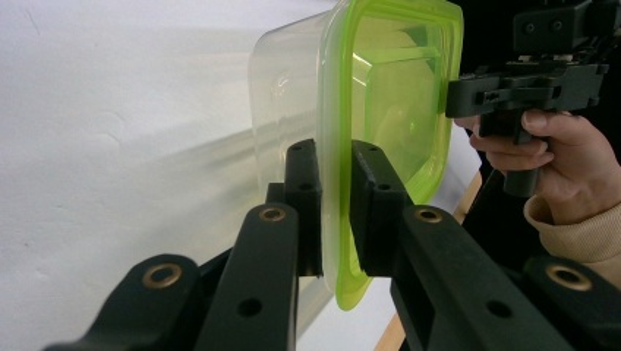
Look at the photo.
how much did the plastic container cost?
i can't tell its price from the photo.
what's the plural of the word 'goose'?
the plural of goose is geese.
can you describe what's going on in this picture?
a black gripper has its two fingers on either side of the edge of a clear plastic container with a bright green rim. on the right, someone's hand is holding another black gripper device that's also touching the container. the background is mostly a plain white surface, with a dark area on the right.
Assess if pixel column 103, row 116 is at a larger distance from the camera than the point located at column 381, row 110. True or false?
false
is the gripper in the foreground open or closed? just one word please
closed
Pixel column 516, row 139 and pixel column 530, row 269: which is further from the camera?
pixel column 516, row 139
